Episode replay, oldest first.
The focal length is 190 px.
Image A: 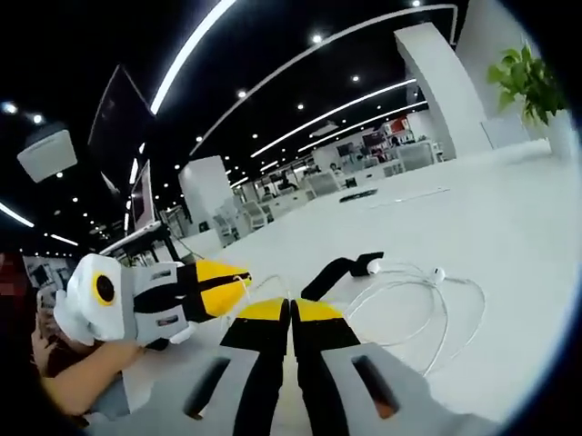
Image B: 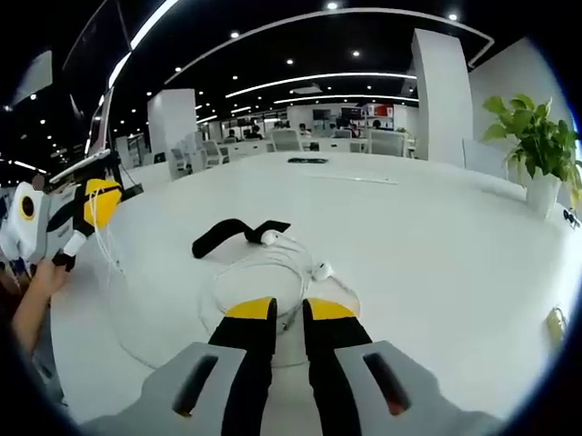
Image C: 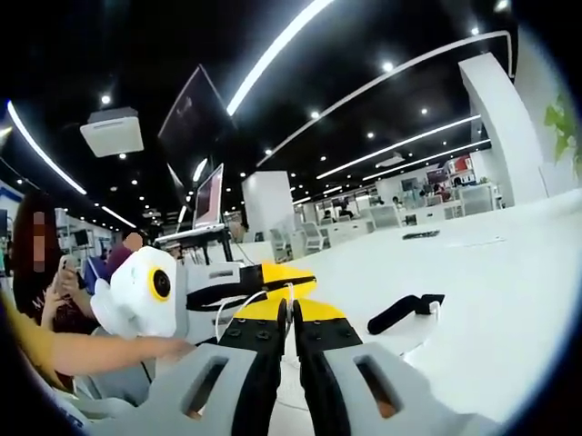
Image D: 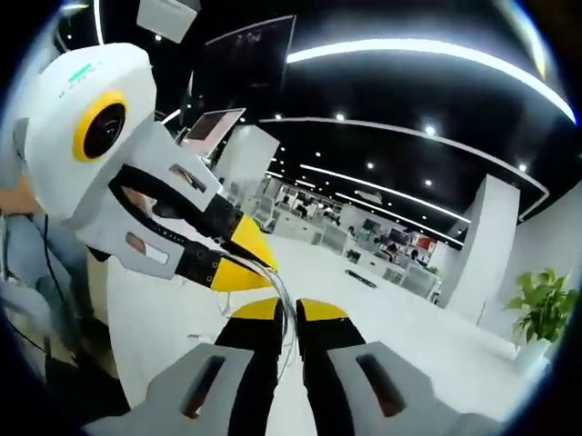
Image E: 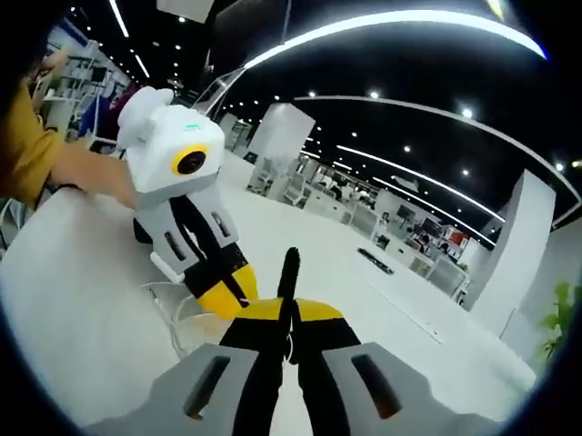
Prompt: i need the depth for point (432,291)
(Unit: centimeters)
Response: 57.8

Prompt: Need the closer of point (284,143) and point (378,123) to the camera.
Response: point (378,123)

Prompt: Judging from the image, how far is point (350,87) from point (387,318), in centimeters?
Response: 365.1

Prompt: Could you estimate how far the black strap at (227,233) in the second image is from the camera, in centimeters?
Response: 19.2

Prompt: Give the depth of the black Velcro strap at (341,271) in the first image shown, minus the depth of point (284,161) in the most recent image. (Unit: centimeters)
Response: -398.3

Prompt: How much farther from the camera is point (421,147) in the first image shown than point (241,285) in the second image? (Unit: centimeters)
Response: 145.2

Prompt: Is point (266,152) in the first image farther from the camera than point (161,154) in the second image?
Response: yep

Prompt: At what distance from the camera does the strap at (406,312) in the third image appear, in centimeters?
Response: 15.7

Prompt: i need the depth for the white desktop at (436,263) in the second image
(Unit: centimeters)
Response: 14.9

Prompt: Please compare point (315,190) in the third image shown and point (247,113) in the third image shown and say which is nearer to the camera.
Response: point (247,113) in the third image shown

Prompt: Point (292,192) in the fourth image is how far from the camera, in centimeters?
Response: 520.3

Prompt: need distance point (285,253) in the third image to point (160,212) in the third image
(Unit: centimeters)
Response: 426.7

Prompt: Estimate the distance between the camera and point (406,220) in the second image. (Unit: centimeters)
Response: 24.1

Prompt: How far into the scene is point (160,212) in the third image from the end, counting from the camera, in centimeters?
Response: 521.1

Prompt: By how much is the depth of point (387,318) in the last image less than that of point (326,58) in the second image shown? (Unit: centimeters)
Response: 278.0

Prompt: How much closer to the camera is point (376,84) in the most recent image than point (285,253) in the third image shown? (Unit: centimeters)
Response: 209.1

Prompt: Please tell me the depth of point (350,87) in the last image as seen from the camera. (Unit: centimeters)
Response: 276.8

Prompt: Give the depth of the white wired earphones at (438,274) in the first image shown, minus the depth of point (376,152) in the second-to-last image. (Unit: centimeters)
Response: -347.6

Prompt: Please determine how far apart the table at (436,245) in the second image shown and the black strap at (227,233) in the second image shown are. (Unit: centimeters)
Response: 23.9

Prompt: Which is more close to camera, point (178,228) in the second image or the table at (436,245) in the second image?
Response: table at (436,245) in the second image

